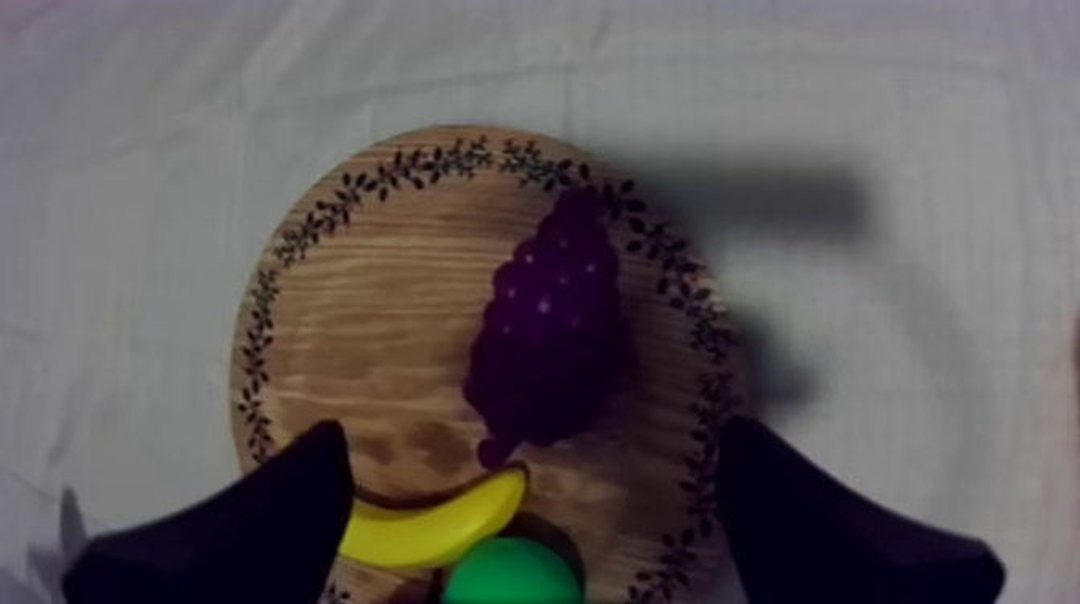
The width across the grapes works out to 6 cm.
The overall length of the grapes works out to 11 cm.
